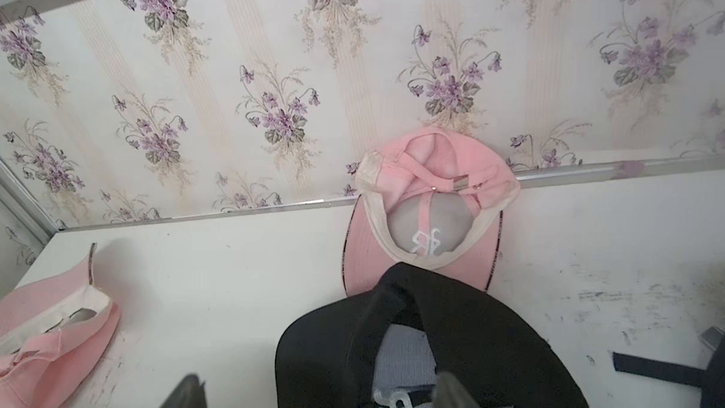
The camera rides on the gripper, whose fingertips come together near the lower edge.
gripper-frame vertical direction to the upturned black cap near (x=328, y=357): Down.
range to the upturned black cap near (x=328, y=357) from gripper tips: 11.8 inches.
